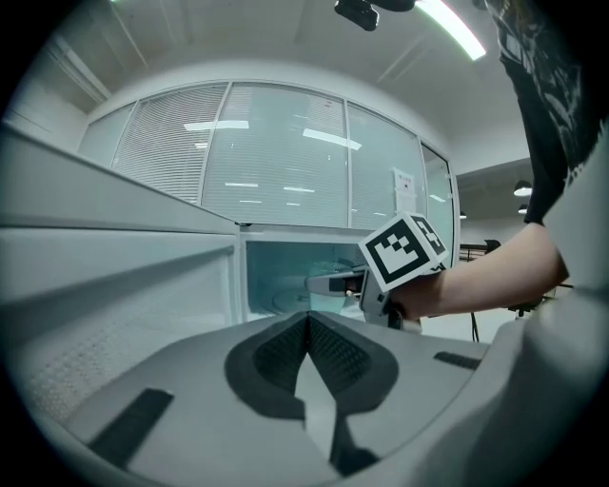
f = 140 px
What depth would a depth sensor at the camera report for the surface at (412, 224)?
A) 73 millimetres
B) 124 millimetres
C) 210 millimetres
B) 124 millimetres
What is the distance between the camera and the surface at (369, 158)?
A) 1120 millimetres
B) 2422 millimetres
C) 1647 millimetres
A) 1120 millimetres
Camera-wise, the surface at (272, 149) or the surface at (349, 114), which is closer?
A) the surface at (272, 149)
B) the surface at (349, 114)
A) the surface at (272, 149)
